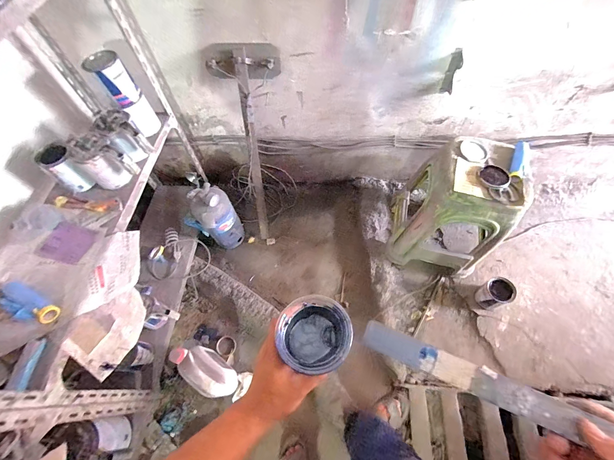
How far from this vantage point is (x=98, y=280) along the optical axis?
31.67 inches

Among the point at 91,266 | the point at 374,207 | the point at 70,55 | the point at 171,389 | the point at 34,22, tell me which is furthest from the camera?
the point at 374,207

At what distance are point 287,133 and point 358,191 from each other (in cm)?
51.9

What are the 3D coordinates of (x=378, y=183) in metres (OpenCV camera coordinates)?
(0.385, -0.250, 1.547)

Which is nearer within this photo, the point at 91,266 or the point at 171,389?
the point at 91,266

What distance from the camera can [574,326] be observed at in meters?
1.27

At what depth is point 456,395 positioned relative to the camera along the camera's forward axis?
114.5 cm

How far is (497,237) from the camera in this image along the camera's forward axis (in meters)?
1.06

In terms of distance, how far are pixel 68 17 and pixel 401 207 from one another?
1423mm

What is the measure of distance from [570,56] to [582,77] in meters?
0.12

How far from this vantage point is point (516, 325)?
49.36 inches

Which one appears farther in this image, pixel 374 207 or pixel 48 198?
pixel 374 207

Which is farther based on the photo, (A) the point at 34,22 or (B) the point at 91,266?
(A) the point at 34,22

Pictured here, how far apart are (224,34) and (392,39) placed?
577 millimetres

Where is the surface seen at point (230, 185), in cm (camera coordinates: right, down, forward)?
(-44.6, -25.7, 166.2)

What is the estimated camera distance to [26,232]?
0.88m

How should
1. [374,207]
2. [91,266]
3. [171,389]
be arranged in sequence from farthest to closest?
[374,207] > [171,389] > [91,266]

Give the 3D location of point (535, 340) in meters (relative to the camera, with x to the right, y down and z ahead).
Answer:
(0.970, 0.470, 1.213)

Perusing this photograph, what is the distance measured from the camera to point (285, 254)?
1.51 m

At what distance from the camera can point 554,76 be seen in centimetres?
103.9

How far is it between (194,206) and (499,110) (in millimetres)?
1321

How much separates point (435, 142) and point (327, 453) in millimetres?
1379

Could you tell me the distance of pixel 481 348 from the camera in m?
1.23
